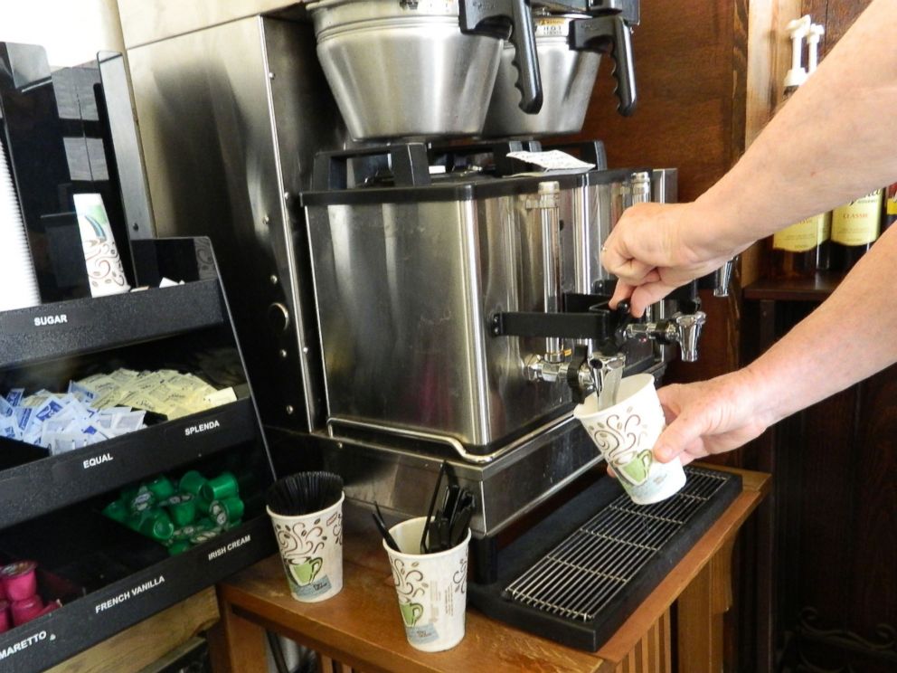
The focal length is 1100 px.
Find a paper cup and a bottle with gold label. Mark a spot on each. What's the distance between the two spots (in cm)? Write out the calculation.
Paper cup: pixel (429, 589), depth ≈ 105.7 cm
Bottle with gold label: pixel (855, 229), depth ≈ 144.6 cm
Offset in the image plane ≈ 67.5 cm
Depth offset = 144.6 − 105.7 = 38.9 cm
Distance = √(offset in the image plane² + depth offset²) = √(67.5² + 38.9²) = 77.9 cm
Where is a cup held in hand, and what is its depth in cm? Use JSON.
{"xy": [633, 440], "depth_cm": 99.1}
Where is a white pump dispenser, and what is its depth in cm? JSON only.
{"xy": [797, 51], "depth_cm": 143.4}
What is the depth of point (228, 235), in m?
1.257
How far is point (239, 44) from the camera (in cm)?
117.5
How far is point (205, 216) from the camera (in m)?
1.285
